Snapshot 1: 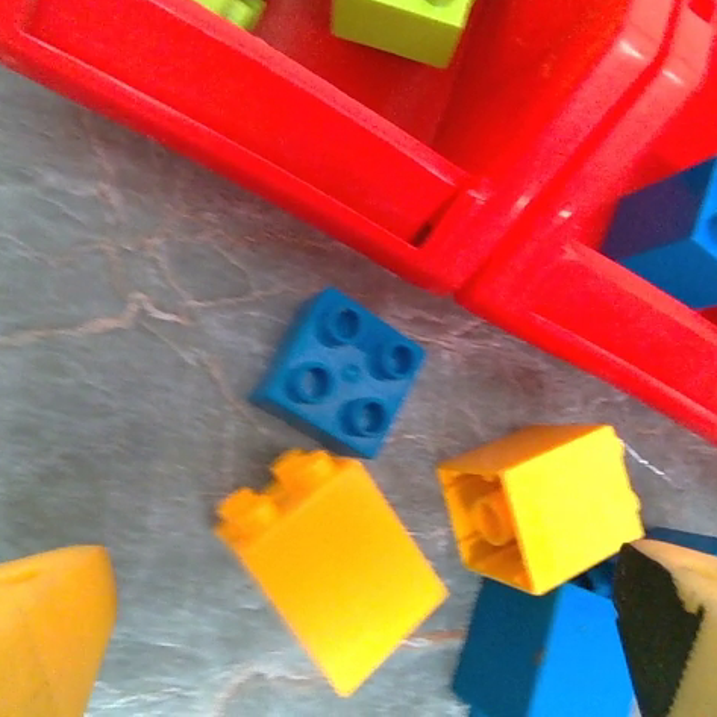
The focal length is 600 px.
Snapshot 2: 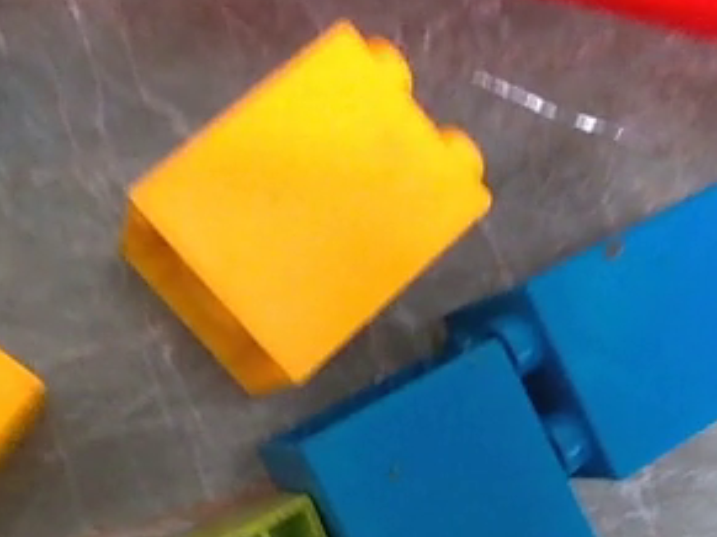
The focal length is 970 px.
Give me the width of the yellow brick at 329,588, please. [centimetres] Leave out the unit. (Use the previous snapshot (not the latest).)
3.2
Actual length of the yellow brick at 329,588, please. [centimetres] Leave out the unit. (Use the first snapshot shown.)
4.5
